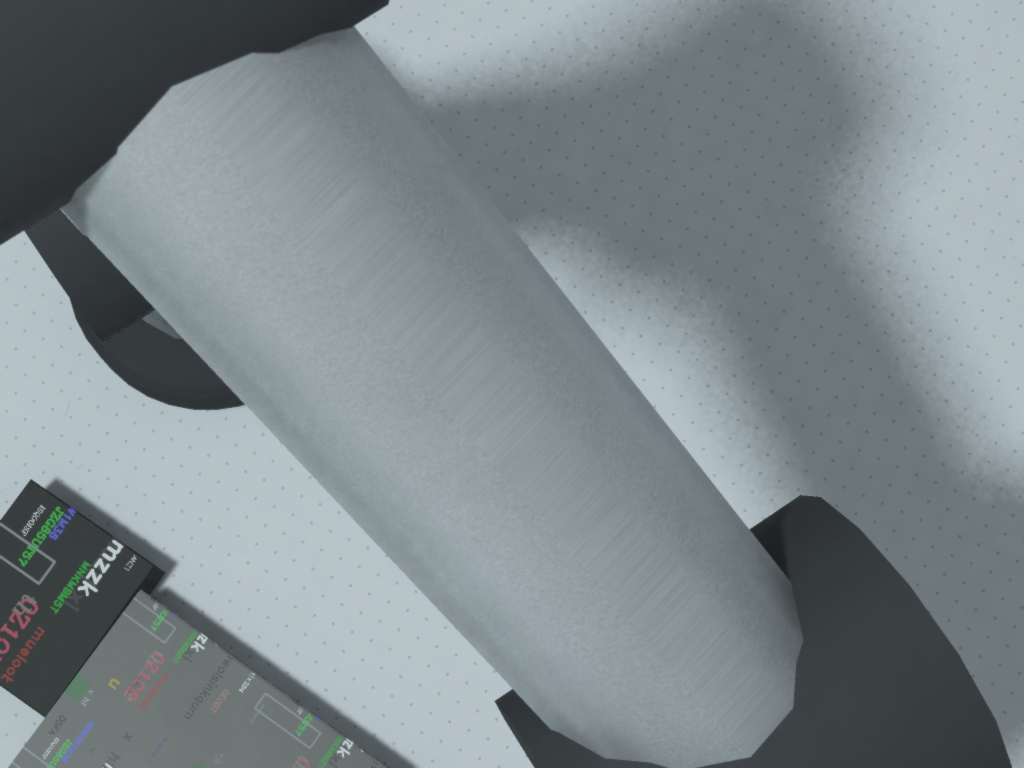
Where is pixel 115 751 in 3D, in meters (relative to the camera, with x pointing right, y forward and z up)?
(-0.173, 0.887, -0.161)

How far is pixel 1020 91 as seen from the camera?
984 mm

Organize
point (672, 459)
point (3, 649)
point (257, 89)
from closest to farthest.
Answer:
point (257, 89)
point (672, 459)
point (3, 649)

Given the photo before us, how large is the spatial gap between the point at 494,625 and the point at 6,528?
485 millimetres

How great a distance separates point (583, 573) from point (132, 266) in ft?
0.41

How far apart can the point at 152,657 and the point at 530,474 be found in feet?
1.58

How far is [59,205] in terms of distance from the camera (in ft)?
1.35

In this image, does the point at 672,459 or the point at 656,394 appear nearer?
the point at 672,459

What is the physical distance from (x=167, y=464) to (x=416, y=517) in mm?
508

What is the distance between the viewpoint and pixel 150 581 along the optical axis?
917 millimetres

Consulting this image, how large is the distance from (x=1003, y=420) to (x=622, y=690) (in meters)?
0.51

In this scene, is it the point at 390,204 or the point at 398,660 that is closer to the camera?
the point at 390,204

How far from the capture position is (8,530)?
0.91 meters

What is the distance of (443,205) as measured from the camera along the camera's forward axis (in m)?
0.43

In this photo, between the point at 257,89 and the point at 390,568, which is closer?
the point at 257,89

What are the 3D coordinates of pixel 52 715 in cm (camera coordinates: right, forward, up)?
(-20.2, 89.0, -14.5)

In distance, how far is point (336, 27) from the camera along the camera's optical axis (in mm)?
413

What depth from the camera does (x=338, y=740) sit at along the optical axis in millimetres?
888

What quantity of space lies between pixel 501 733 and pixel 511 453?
1.616ft

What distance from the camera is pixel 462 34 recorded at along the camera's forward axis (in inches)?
38.97

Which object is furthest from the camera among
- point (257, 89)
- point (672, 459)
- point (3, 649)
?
point (3, 649)

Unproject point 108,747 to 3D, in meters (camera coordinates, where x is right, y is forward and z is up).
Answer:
(-0.176, 0.887, -0.159)

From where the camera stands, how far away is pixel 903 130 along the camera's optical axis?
38.58 inches
